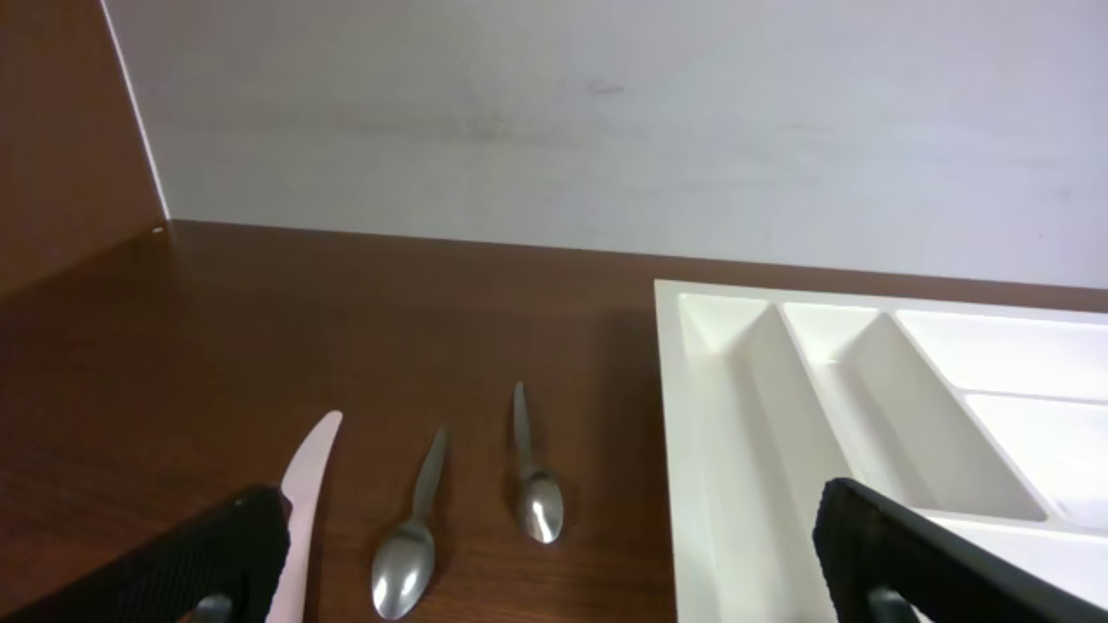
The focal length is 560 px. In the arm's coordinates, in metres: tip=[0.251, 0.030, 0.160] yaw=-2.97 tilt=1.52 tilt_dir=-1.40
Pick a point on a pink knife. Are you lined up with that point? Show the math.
Pink knife: pixel (305, 494)
Going straight down, the gripper lands: below the picture
Offset right in the picture ≈ -0.135 m
Offset up in the picture ≈ 0.158 m
Picture right, in the arm's axes = (cos(yaw), sin(yaw)) = (cos(-2.97), sin(-2.97)) = (-0.985, -0.171)
Picture up, in the arm's axes = (-sin(yaw), cos(yaw)) = (0.171, -0.985)
Move = offset right × picture right + offset up × picture up = -0.135 × (-0.985, -0.171) + 0.158 × (0.171, -0.985) = (0.160, -0.133) m
New position = tip + move = (0.251, 0.030) + (0.160, -0.133) = (0.411, -0.103) m
Length of the move = √(0.160² + (-0.133)²) = 0.208 m
Lined up (within 0.02 m)? 0.208 ≥ 0.02, so no
